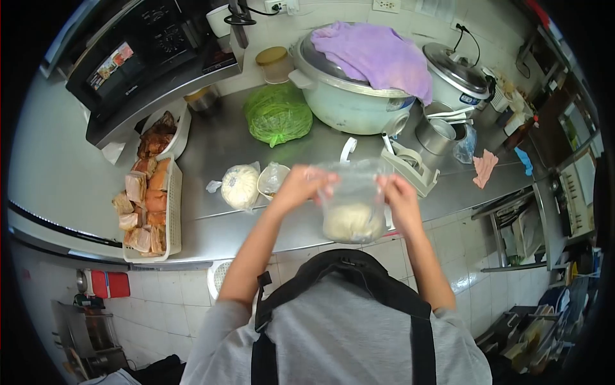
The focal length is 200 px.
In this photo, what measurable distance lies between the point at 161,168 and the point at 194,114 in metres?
0.341

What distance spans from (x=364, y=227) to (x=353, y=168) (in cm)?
12.9

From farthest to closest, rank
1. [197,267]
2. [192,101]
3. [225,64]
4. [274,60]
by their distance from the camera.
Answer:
[197,267] → [192,101] → [274,60] → [225,64]

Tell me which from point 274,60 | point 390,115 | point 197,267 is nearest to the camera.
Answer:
point 390,115

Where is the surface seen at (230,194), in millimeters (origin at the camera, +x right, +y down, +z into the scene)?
(-243, -20, 575)

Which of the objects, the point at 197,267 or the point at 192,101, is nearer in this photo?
the point at 192,101

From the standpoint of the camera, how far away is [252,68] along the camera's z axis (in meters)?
0.695

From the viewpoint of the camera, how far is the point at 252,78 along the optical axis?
0.733 metres

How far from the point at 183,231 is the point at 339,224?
1.791 feet

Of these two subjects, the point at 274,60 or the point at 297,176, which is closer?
the point at 297,176

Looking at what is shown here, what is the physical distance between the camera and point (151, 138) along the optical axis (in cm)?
57.1

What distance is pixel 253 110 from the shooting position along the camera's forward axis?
0.588m

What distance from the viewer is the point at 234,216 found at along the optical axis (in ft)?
1.958

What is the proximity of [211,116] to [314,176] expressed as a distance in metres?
0.693

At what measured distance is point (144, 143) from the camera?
596 millimetres

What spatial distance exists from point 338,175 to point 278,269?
113.3 centimetres

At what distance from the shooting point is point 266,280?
0.860 ft

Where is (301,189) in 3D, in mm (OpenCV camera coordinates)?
(-13, -21, 354)

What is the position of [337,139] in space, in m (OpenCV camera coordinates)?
(0.102, -0.218, 0.675)

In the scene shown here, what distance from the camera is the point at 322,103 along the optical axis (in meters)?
0.547

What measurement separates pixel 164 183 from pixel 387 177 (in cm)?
66.1

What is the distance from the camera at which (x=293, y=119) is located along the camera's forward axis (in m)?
0.598
